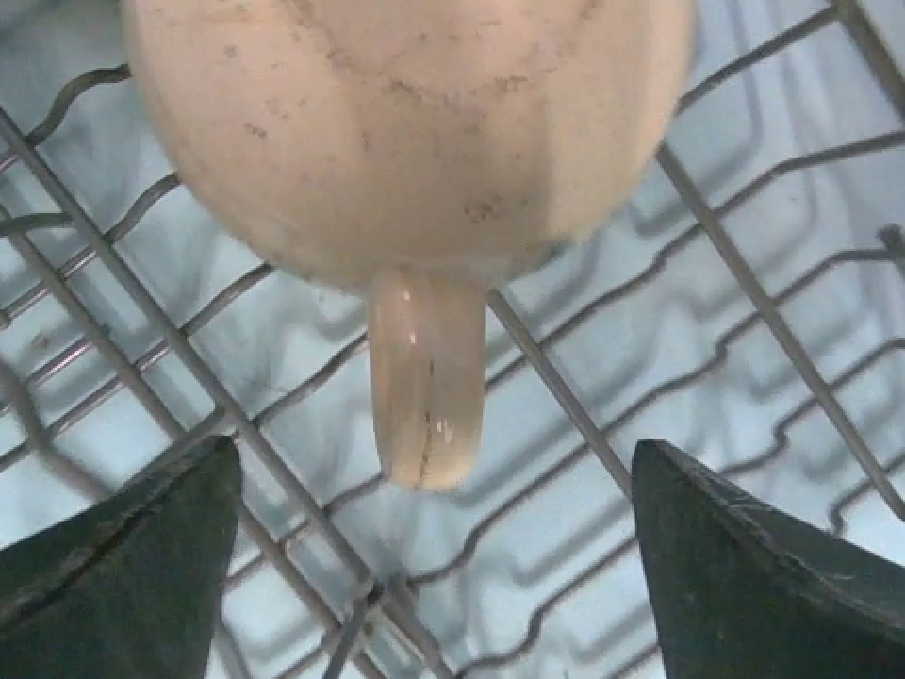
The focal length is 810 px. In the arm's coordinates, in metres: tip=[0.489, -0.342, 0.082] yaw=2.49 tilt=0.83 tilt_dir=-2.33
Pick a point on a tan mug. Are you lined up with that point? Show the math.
Tan mug: at (411, 63)
Spot straight below the gripper: (429, 454)
Error right in the image ≈ -0.006 m
Error up in the image ≈ 0.061 m
Image right, in the arm's axes = (cos(yaw), sin(yaw)) = (cos(2.49), sin(2.49)) = (-0.795, 0.606)
Image up, in the arm's axes = (-sin(yaw), cos(yaw)) = (-0.606, -0.795)
Move = error right · image right + error up · image up = -0.006 · (-0.795, 0.606) + 0.061 · (-0.606, -0.795) = (-0.032, -0.052) m
New position = tip + move = (0.489, -0.342) + (-0.032, -0.052) = (0.457, -0.394) m
Length of the move = √((-0.032)² + (-0.052)²) = 0.061 m
Lined up (within 0.02 m)? 0.061 ≥ 0.02, so no
